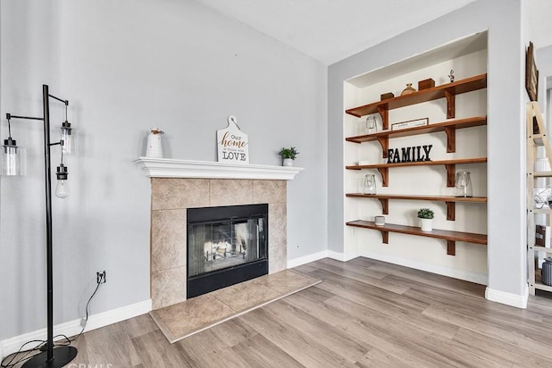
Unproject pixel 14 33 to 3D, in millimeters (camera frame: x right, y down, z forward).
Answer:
(-1588, -914, 1601)

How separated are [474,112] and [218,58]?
105 inches

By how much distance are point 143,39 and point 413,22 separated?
102 inches

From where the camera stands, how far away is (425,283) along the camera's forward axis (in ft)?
8.63

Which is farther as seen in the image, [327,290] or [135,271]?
[327,290]

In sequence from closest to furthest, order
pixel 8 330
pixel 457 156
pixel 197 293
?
1. pixel 8 330
2. pixel 197 293
3. pixel 457 156

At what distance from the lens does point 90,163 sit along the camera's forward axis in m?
1.84

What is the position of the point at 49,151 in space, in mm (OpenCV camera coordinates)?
(-1300, -186, 1504)

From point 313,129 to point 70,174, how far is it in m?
2.62

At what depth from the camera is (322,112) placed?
3.58 meters

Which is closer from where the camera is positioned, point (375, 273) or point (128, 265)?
point (128, 265)

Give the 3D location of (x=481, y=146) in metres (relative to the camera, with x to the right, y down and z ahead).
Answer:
(2.09, -0.38, 2.64)

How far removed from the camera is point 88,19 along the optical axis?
1849mm

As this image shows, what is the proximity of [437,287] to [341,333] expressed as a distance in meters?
1.37

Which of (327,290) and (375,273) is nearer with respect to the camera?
(327,290)

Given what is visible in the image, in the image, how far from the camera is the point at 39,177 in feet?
5.48

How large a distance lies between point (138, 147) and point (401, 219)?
3031 mm

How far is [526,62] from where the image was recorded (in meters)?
2.28

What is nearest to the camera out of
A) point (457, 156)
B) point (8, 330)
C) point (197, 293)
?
point (8, 330)

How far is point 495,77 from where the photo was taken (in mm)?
2247

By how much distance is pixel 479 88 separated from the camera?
2628mm

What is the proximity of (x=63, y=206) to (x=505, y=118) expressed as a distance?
346 cm

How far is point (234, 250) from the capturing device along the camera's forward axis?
2.70m
